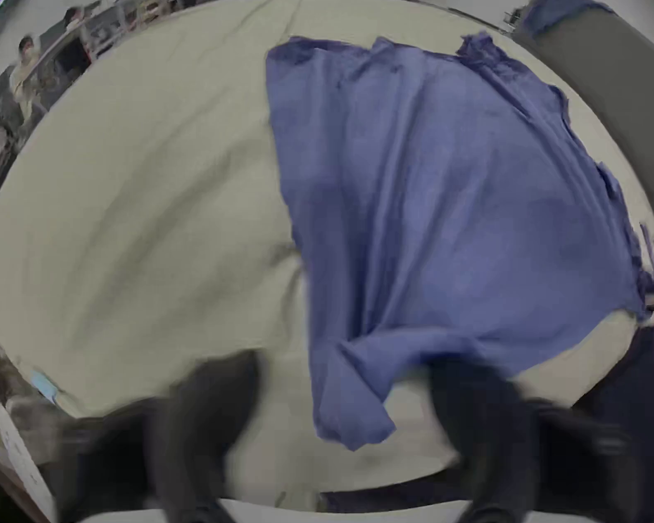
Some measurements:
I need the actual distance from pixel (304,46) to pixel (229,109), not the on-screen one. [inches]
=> 6.6 in
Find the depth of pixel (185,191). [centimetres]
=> 15.5 cm
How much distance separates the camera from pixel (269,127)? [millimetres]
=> 180 mm
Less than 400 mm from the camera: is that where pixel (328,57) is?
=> yes
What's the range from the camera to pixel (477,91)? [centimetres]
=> 21.4 cm
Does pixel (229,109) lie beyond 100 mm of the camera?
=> yes
